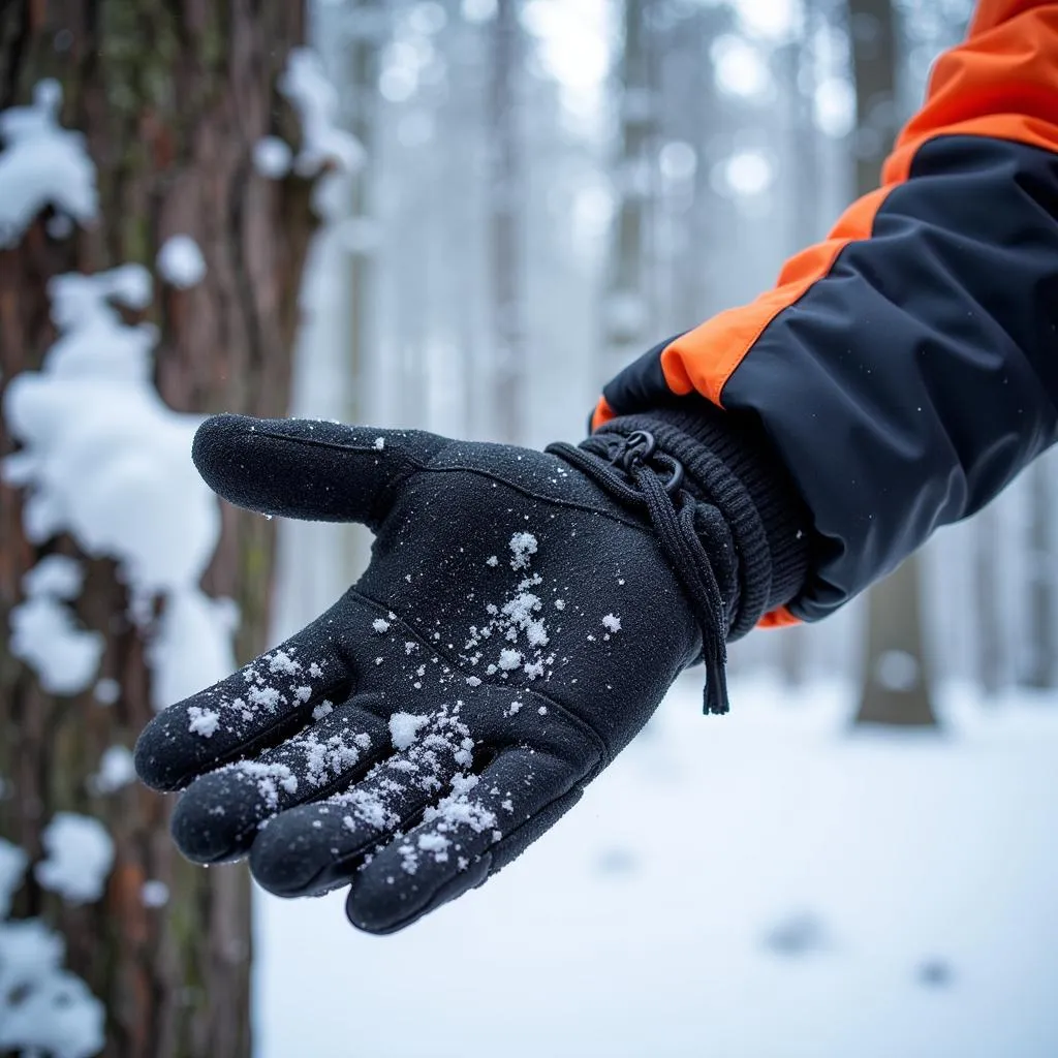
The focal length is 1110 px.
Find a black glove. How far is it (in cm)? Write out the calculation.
Location: (453, 649)
Endpoints: (178, 834), (728, 474)
Size in the image = √((728 - 178)² + (834 - 474)²) = 657 px
Real size ≈ 21.9 cm
Depth = focal length × real size / size in the image = 1110 × 21.9 / 657 = 37.0 cm
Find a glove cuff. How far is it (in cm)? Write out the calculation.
Location: (738, 496)
Endpoints: (680, 401), (797, 593)
Size in the image = √((797 - 680)² + (593 - 401)²) = 225 px
Real size ≈ 8.4 cm
Depth = focal length × real size / size in the image = 1110 × 8.4 / 225 = 41.4 cm
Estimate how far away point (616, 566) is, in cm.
38.4
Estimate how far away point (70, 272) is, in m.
0.534
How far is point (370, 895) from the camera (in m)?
0.306
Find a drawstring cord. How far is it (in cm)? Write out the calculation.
Location: (668, 533)
Endpoints: (599, 436), (728, 707)
Size in the image = √((728 - 599)² + (707 - 436)²) = 300 px
Real size ≈ 10.6 cm
Depth = focal length × real size / size in the image = 1110 × 10.6 / 300 = 39.2 cm
